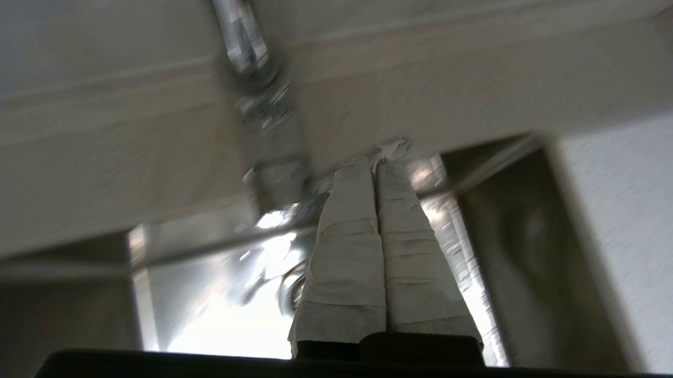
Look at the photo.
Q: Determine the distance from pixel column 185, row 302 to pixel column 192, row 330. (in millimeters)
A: Roughly 41 millimetres in a straight line.
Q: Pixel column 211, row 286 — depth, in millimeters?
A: 492 millimetres, roughly.
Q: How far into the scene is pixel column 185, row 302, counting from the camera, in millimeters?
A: The camera is 480 millimetres from pixel column 185, row 302.
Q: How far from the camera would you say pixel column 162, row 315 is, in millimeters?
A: That's 475 millimetres.
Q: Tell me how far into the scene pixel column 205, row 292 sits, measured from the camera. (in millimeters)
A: Around 488 millimetres.
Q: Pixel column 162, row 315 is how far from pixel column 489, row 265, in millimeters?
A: Roughly 472 millimetres in a straight line.
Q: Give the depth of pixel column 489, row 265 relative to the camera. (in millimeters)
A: Pixel column 489, row 265 sits about 487 millimetres away.
